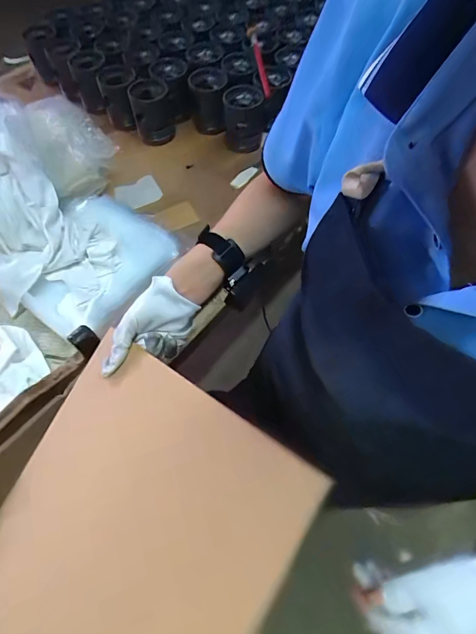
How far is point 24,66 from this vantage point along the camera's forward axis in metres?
1.32

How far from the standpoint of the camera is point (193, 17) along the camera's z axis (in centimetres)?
103.1

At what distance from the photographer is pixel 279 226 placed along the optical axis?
0.48 meters

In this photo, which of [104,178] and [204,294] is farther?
[104,178]

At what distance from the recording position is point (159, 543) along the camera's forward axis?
1.787 feet

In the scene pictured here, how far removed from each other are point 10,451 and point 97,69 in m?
1.00

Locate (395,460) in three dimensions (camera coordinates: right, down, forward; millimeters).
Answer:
(156, 143, 352)

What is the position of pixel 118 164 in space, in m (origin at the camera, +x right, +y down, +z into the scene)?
(-0.286, -0.366, 0.848)

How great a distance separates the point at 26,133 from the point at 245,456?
822mm

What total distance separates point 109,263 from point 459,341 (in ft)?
2.06

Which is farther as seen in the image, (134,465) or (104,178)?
(104,178)

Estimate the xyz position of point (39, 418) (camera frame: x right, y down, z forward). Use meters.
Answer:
(-0.278, 0.142, 0.495)

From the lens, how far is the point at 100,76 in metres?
0.96

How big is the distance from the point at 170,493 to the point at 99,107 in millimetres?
1079

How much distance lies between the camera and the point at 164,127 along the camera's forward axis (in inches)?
35.83

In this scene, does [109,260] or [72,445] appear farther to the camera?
[109,260]

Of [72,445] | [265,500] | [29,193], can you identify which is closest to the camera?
[72,445]

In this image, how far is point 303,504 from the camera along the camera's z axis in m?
0.60

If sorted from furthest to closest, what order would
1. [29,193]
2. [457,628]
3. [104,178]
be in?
[104,178] → [29,193] → [457,628]

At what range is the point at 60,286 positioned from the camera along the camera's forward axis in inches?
26.56

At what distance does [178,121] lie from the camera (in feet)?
3.08

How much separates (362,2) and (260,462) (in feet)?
1.95

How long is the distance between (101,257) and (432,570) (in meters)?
0.67
